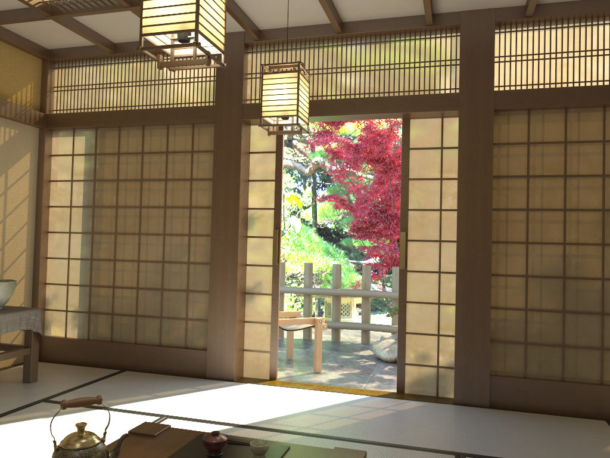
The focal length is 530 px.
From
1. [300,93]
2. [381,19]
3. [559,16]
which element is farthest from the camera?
[381,19]

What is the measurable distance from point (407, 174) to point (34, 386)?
340 centimetres

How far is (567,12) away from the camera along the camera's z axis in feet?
12.7

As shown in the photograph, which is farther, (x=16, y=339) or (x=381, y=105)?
(x=16, y=339)

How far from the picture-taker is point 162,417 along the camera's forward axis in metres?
3.49

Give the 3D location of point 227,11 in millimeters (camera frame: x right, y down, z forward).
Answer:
(-585, -1639, 3976)

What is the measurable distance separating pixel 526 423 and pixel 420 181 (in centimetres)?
193

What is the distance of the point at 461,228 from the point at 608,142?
120 cm

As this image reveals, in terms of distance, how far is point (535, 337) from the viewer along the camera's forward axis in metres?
3.92

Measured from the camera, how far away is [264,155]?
4.68 metres

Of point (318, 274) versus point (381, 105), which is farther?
point (318, 274)

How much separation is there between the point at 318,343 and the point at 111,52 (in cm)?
341

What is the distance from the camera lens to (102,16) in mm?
4349

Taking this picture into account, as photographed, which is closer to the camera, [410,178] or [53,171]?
[410,178]

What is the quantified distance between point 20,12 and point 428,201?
3.61 m

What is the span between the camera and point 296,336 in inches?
314

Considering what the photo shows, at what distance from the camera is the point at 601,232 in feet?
12.6

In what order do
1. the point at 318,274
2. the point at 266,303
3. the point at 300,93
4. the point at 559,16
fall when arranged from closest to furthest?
the point at 300,93 < the point at 559,16 < the point at 266,303 < the point at 318,274

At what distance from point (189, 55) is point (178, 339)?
10.7ft

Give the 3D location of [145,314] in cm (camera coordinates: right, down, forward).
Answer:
(-146, 78, 483)

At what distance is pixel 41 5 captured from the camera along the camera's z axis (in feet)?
13.3

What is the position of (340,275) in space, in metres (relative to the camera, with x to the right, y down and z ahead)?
(0.48, 0.62, 7.10)

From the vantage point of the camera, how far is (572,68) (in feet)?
12.9
